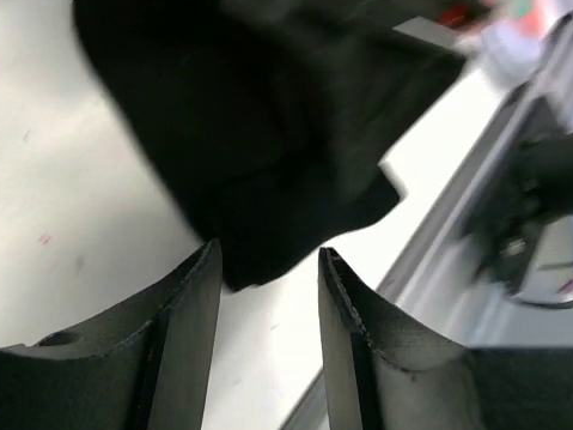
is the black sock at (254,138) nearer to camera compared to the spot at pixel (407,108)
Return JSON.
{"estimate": false}

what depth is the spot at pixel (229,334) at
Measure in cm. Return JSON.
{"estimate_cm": 20}

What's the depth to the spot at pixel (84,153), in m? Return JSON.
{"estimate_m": 0.17}

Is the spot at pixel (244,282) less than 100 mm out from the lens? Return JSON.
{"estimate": false}

